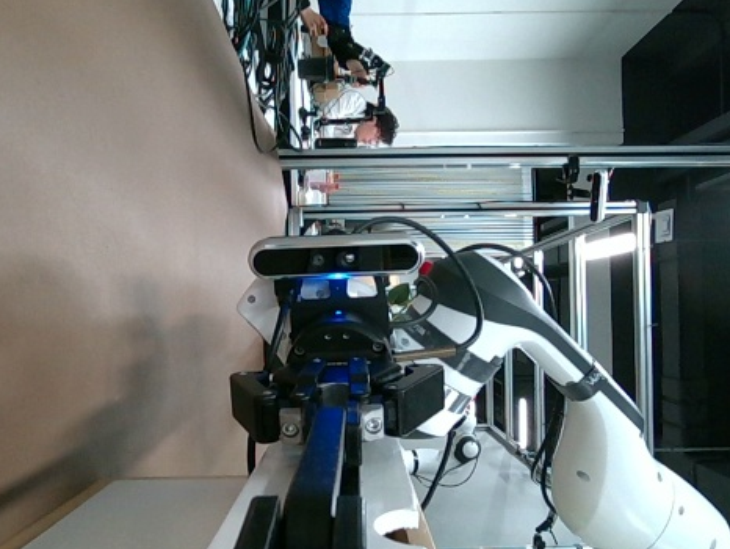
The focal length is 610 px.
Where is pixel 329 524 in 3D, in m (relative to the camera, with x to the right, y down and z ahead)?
(-0.008, 0.058, 0.138)

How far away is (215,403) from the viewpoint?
73.9 cm

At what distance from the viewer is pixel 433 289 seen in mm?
520

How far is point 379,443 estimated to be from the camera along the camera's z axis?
0.815 feet

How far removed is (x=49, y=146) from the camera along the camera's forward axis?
345 millimetres

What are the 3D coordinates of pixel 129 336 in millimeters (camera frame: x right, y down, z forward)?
(-183, 48, 462)

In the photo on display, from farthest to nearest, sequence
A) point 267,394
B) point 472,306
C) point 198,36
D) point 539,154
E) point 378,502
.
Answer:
1. point 539,154
2. point 198,36
3. point 472,306
4. point 267,394
5. point 378,502

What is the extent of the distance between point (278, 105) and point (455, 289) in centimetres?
96.3

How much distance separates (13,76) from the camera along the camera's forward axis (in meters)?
0.310

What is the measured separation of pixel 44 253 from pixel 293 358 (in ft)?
0.517

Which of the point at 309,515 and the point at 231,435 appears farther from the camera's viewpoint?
the point at 231,435

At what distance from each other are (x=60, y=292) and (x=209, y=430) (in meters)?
0.396

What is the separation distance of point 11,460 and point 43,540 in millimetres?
44

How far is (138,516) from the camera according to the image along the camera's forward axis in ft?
1.033

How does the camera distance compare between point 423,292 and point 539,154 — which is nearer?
point 423,292

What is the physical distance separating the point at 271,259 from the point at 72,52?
196 millimetres

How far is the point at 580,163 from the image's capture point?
1427mm

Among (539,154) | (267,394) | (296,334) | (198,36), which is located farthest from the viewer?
(539,154)

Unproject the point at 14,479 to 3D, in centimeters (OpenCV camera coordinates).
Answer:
(-17.8, 10.4, 29.6)

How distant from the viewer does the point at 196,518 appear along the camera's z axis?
31.8 centimetres

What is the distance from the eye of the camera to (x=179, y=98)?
62.1 centimetres

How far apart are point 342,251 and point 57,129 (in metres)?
0.187

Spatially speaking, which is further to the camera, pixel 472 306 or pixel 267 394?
pixel 472 306
